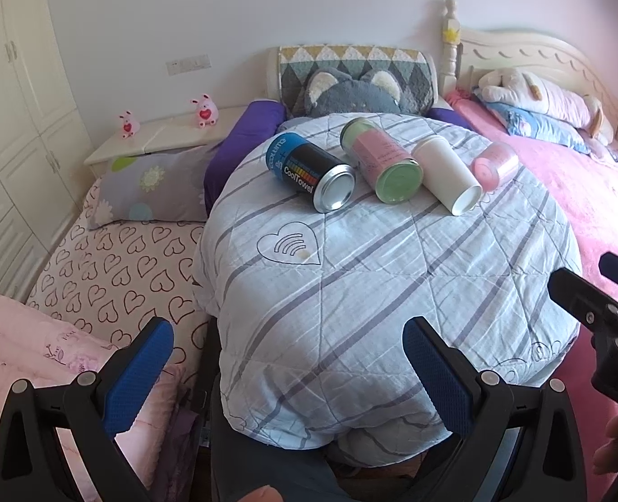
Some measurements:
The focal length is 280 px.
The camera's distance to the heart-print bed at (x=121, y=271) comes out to 32.8 in.
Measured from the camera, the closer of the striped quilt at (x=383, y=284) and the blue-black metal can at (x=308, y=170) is the striped quilt.
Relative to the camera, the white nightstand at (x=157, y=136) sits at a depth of 46.0 in.
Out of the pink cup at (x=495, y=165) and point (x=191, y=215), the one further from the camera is point (x=191, y=215).
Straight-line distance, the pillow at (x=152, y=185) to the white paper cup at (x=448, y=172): 41.3 in.
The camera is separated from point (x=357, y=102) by 36.4 in.
